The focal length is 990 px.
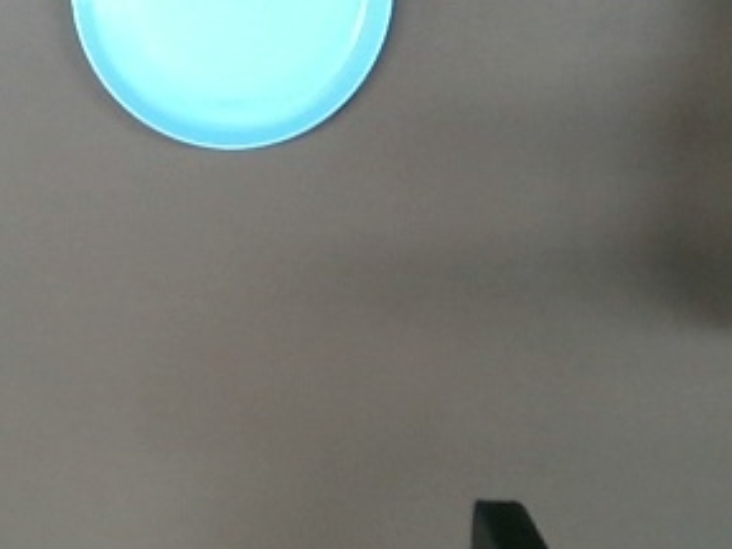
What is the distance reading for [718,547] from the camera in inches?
27.68

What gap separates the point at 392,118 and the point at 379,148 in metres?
0.02

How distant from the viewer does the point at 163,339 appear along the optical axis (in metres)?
0.62

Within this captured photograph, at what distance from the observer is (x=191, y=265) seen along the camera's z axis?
23.98 inches

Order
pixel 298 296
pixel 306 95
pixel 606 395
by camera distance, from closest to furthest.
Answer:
pixel 306 95 < pixel 298 296 < pixel 606 395

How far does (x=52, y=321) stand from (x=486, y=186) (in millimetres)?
284

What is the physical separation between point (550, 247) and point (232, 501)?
0.26 metres

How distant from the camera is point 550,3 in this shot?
59.4 centimetres

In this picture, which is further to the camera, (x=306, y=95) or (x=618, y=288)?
(x=618, y=288)

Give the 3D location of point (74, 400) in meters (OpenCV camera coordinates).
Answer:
(-0.187, 0.081, 0.623)

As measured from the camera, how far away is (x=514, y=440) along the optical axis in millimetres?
666

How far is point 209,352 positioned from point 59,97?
0.18 m

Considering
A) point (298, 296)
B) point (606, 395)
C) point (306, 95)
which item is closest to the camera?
point (306, 95)

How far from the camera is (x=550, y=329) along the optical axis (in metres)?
0.65

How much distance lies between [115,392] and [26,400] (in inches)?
2.27

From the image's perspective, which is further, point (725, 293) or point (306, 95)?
point (725, 293)

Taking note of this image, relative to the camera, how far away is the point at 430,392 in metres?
0.65

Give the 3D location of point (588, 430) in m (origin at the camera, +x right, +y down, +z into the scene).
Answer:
(0.141, 0.099, 0.670)

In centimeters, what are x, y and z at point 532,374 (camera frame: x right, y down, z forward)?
(10.4, 6.3, 65.5)

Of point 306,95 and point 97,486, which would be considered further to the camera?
point 97,486

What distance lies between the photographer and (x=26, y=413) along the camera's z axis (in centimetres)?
62.1

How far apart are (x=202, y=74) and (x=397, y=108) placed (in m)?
0.12

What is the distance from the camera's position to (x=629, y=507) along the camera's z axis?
688 mm
